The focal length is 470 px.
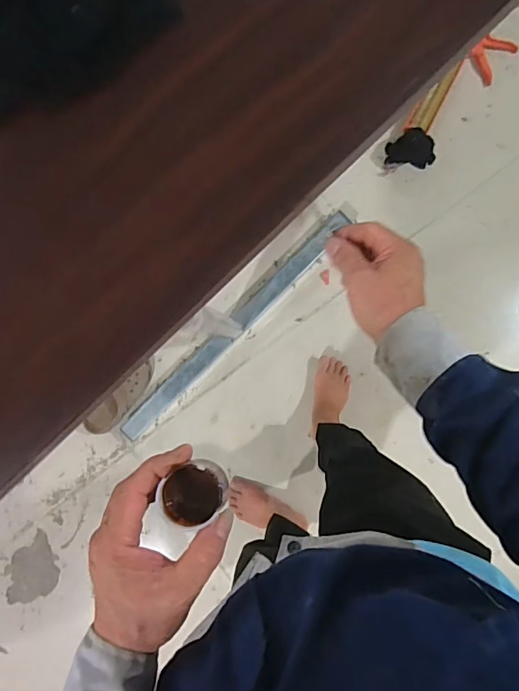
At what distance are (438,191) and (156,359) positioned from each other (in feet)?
2.841

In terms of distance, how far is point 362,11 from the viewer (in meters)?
0.436

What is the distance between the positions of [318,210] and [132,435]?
76.3cm

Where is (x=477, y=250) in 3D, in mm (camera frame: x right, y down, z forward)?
(586, -251, 1277)

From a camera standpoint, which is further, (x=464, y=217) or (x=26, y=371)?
(x=464, y=217)

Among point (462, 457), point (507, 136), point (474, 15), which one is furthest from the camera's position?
point (507, 136)

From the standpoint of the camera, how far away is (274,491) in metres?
1.261

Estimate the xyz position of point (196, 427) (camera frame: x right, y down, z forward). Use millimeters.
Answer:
(-168, 221, 1258)

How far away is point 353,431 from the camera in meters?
1.100

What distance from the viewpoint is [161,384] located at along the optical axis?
4.139ft

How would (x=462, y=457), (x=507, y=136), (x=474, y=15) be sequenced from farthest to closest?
(x=507, y=136) → (x=474, y=15) → (x=462, y=457)

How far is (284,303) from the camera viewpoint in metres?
1.245

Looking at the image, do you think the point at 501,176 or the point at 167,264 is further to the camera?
the point at 501,176

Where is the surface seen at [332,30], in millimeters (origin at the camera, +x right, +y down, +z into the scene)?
(66, -280, 437)

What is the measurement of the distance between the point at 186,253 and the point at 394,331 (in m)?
0.204

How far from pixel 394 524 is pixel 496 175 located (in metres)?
1.038

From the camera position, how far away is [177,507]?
0.353 metres

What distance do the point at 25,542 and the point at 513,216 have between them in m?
1.564

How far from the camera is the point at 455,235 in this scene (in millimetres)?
1279

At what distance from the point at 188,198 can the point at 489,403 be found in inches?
12.22

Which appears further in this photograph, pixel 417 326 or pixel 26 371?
pixel 26 371

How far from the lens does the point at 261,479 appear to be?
1.261m

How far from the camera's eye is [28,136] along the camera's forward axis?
1.411ft
